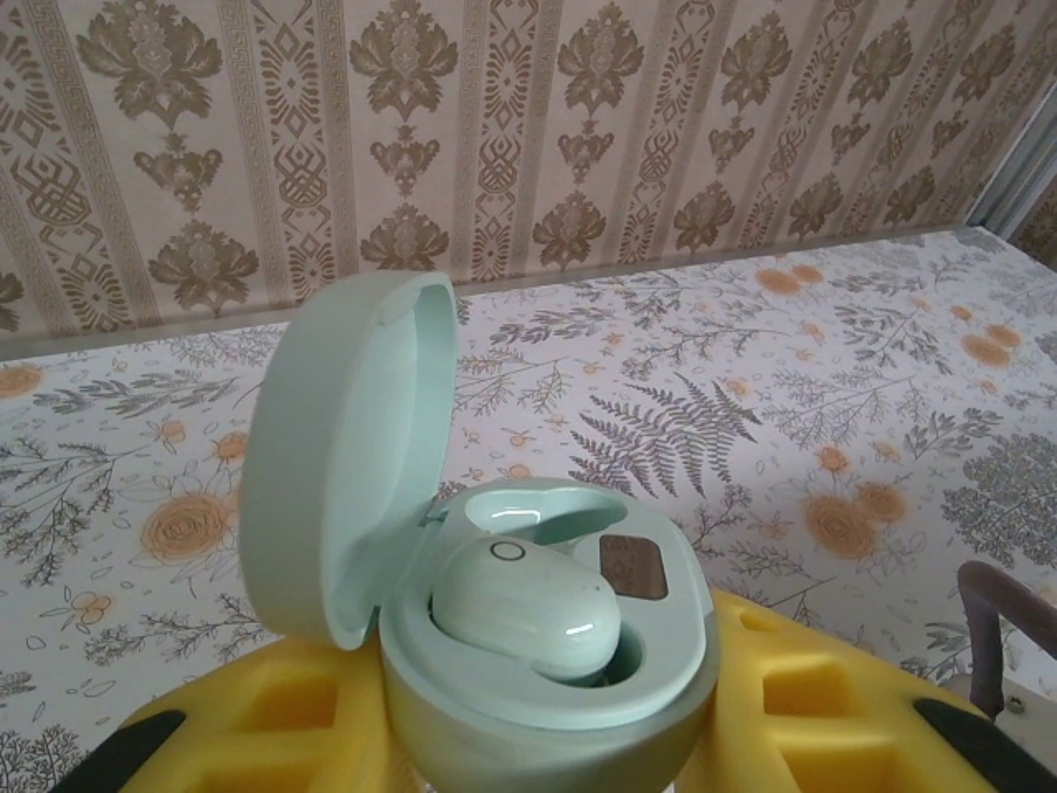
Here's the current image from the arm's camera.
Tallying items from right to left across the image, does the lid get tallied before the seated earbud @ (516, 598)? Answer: no
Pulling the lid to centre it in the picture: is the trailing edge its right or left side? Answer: left
